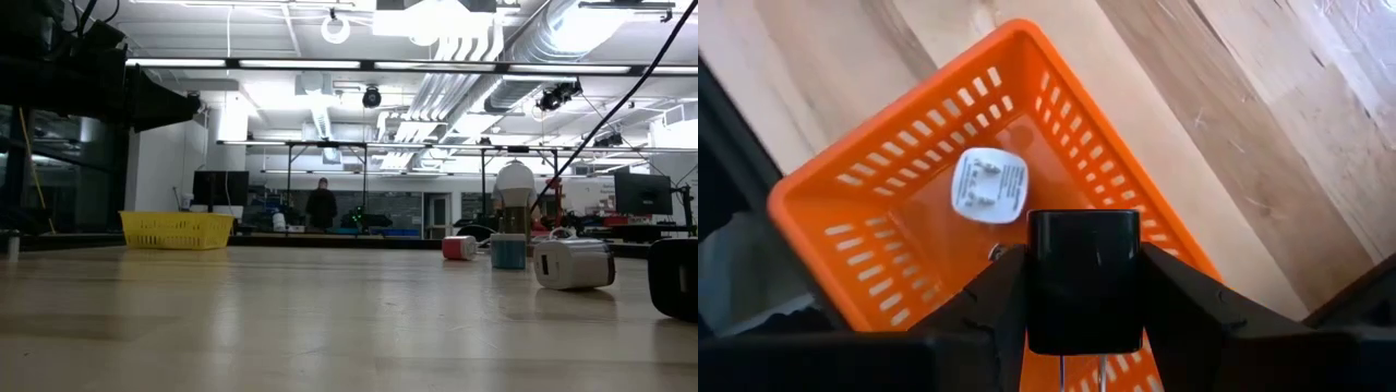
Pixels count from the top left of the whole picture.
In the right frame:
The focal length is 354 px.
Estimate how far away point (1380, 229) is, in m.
0.188
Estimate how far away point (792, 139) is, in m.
0.182
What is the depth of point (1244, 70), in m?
0.189
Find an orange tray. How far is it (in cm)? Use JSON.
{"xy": [863, 185], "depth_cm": 15.0}
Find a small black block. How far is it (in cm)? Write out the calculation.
Pixel: (1082, 262)
Endpoints: (1082, 208), (1085, 354)
Size in the image = sqrt((1085 - 1082)^2 + (354 - 208)^2) = 146 px
True size: about 4.0 cm
Depth = focal length * true size / size in the image = 354 * 4.0 / 146 = 9.7 cm
